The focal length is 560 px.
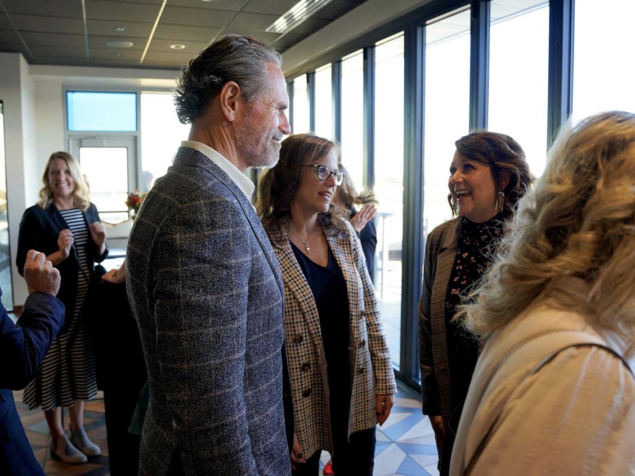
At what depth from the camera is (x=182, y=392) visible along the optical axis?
3.41ft

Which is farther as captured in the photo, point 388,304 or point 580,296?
point 388,304

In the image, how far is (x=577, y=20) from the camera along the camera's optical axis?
109 inches

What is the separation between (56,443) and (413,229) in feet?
9.01

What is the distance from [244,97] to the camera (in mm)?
1238

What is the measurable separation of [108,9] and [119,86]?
3.67m

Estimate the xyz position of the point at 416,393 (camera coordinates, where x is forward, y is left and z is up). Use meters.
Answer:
(4.25, -0.76, -1.19)

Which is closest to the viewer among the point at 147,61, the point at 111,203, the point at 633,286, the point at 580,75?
the point at 633,286

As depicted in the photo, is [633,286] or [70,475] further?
[70,475]

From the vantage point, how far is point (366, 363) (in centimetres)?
199

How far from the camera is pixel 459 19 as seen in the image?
3.71 metres

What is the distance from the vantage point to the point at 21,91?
7.03m

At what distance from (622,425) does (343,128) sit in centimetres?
506

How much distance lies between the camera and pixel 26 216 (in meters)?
3.26

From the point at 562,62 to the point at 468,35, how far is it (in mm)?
1047

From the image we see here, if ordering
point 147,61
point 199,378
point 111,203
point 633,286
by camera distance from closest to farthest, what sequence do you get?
point 633,286
point 199,378
point 147,61
point 111,203

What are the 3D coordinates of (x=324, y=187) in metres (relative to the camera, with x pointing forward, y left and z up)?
(2.04, -0.03, 0.18)

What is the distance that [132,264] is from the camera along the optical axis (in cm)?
115

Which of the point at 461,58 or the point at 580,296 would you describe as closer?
the point at 580,296

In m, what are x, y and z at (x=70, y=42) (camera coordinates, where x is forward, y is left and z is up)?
(6.40, 2.80, 2.22)

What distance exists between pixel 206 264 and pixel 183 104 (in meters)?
0.44

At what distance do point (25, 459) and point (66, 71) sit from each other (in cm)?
738

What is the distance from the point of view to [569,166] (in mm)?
838
